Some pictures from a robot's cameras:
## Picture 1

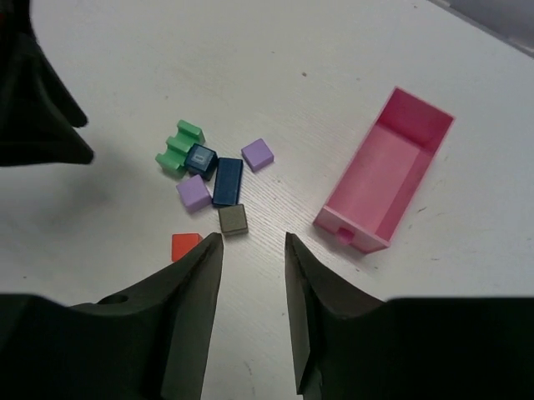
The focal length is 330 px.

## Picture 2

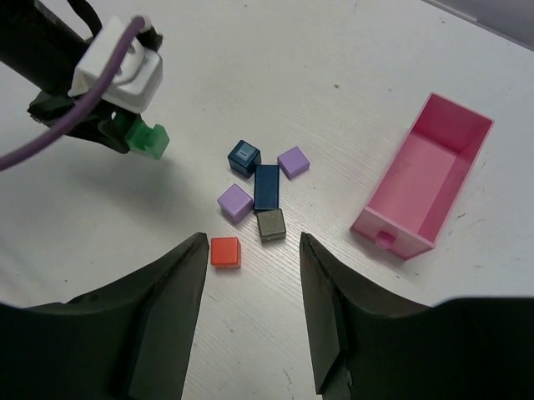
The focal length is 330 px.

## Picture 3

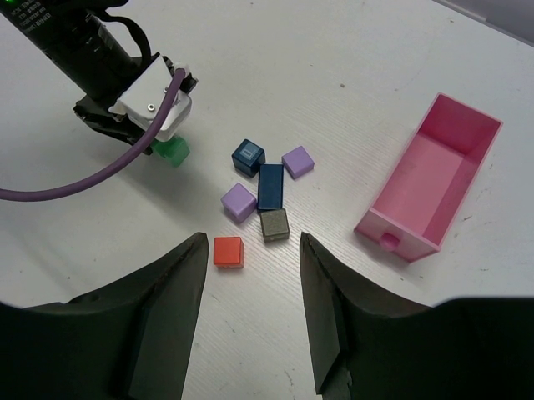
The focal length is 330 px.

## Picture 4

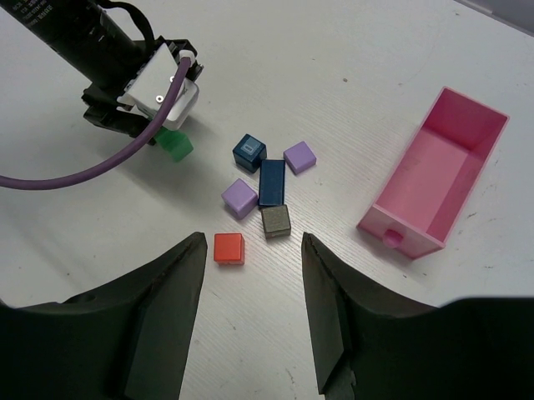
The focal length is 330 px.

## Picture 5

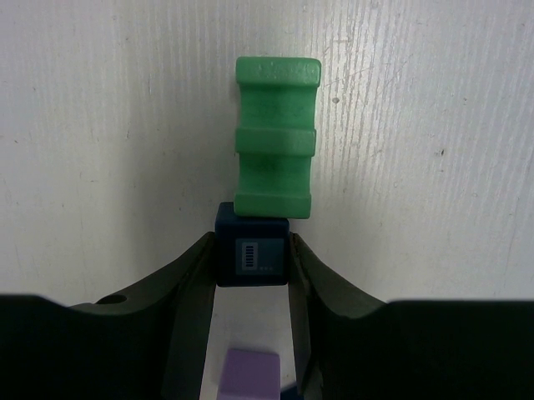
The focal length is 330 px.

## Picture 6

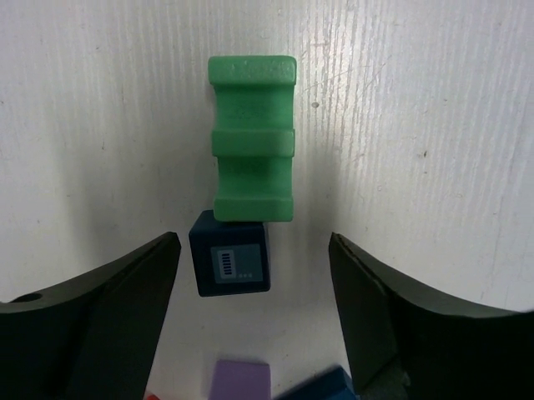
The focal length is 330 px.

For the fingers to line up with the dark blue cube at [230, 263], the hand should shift 0.8cm to the left.
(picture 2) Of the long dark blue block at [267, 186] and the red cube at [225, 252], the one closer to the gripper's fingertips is the red cube.
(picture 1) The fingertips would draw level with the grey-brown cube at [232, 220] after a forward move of 13.4cm.
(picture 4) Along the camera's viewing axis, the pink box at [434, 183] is 38.9cm out.
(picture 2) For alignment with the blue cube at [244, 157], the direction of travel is left.
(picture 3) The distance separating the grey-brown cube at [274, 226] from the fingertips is 21.1cm.
